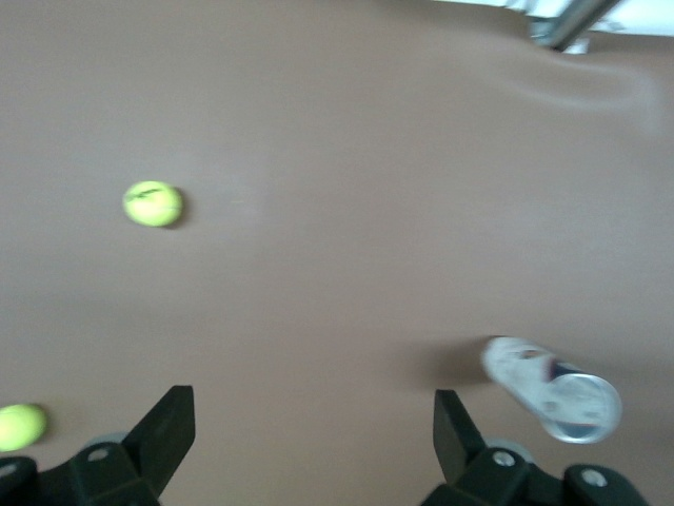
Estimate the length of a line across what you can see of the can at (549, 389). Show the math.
Actual span ≈ 7.2 cm
Opposite edges: (536, 416), (564, 361)
Apparent span = √((564 - 536)² + (416 - 361)²) = 62 px
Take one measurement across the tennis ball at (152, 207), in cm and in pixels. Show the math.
Actual span ≈ 6.6 cm
Opposite edges: (152, 181), (152, 226)
Apparent span = 226 - 181 = 45 px
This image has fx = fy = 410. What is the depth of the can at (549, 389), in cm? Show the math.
Distance from the camera = focal length · actual span / apparent span = 410 · 7.2 / 62 = 47.6 cm
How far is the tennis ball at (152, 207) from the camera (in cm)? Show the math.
Distance from the camera = focal length · actual span / apparent span = 410 · 6.6 / 45 = 60.1 cm
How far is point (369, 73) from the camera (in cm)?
63.9
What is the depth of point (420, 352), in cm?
65.0
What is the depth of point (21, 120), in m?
0.658
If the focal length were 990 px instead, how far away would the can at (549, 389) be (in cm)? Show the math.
Distance from the camera = focal length · actual span / apparent span = 990 · 7.2 / 62 = 115.0 cm
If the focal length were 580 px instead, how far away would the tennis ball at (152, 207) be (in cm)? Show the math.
Distance from the camera = focal length · actual span / apparent span = 580 · 6.6 / 45 = 85.1 cm
